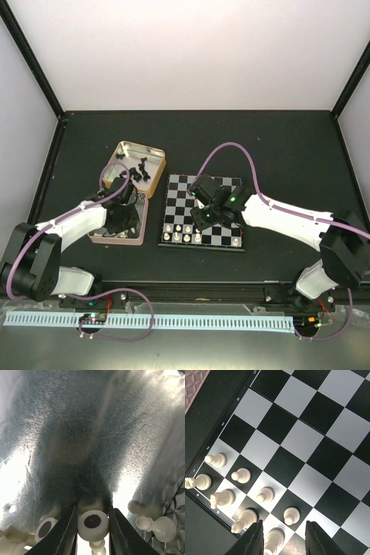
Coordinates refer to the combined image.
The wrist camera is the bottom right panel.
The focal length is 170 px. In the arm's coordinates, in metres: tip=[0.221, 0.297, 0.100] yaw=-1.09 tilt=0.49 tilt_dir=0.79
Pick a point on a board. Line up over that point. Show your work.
Board: at (345, 450)
Spot straight below the gripper: (295, 507)
Error right in the image ~ 0.047 m
Error up in the image ~ 0.054 m
Image right, in the arm's axes = (cos(yaw), sin(yaw)) = (cos(-1.09), sin(-1.09)) = (0.462, -0.887)
Image up, in the arm's axes = (-sin(yaw), cos(yaw)) = (0.887, 0.462)
Move = error right * image right + error up * image up = 0.047 * (0.462, -0.887) + 0.054 * (0.887, 0.462) = (0.070, -0.017) m
Target = tip + move = (0.221, 0.297) + (0.070, -0.017) = (0.291, 0.280) m
Distance to move = sqrt(0.070**2 + (-0.017)**2) = 0.072 m
Lined up to begin with (within 0.02 m)? 0.072 >= 0.02, so no
